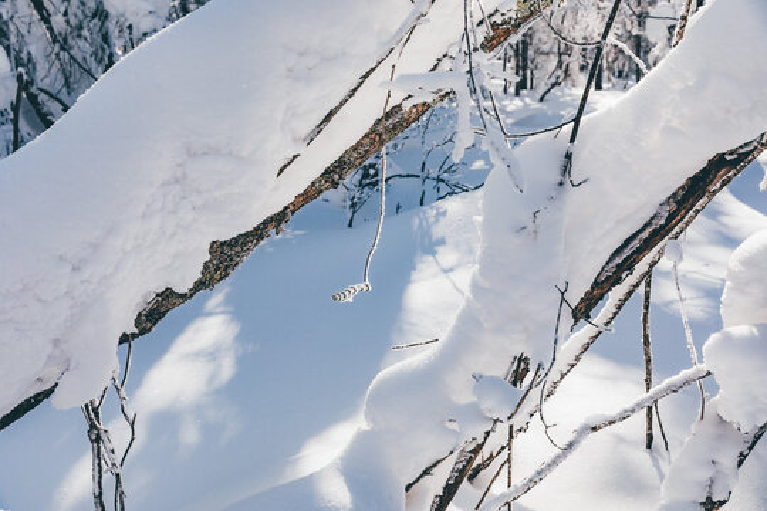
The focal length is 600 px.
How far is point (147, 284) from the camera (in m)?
0.910
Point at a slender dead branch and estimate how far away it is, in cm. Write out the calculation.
Location: (646, 356)
Opposite edges: (648, 276), (648, 447)
Apparent span = 447 - 276 = 171 px
Real span ~ 41.6 cm
Distance = focal length * real span / apparent span = 600 * 41.6 / 171 = 146.0 cm
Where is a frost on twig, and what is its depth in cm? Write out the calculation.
Location: (675, 261)
Opposite edges: (671, 240), (702, 419)
Apparent span = sqrt((702 - 671)**2 + (419 - 240)**2) = 182 px
Real span ~ 32.9 cm
Distance = focal length * real span / apparent span = 600 * 32.9 / 182 = 108.5 cm
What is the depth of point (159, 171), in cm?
85.7
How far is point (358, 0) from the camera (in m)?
0.877
